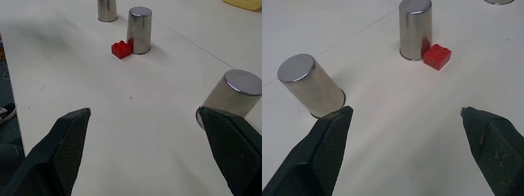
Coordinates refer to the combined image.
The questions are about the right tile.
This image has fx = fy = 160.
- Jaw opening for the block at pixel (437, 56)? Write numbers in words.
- four centimetres
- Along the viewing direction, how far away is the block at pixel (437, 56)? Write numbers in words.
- twenty-five centimetres
